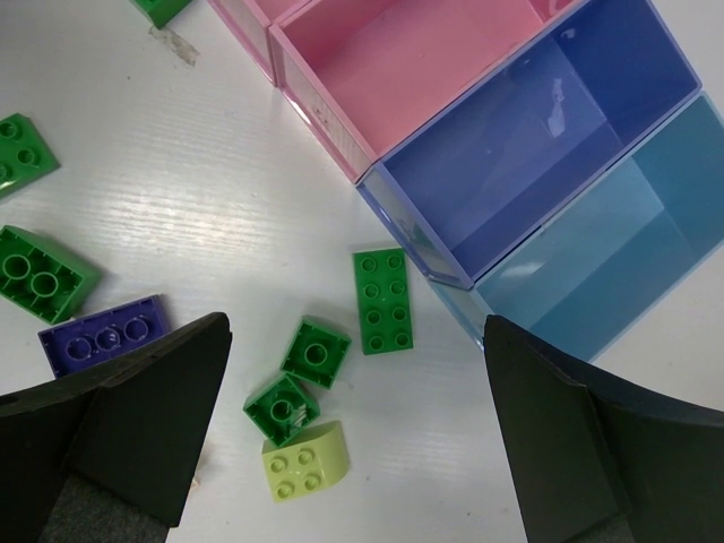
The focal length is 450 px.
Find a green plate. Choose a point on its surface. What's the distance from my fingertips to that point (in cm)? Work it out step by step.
Where the fingertips would meet: at (354, 325), depth ≈ 14.9 cm
Green plate: at (381, 300), depth ≈ 27.3 cm
Forward = object depth − fingertip depth = 27.3 − 14.9 = 12.4 cm
Right of the fingertips ≈ 1.2 cm
Down from the fingertips ≈ 0.1 cm
Distance = √(forward² + right² + down²) = √(12.4² + 1.2² + 0.1²) = 12.5 cm
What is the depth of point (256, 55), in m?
0.26
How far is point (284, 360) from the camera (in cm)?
25.1
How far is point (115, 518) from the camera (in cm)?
8.6
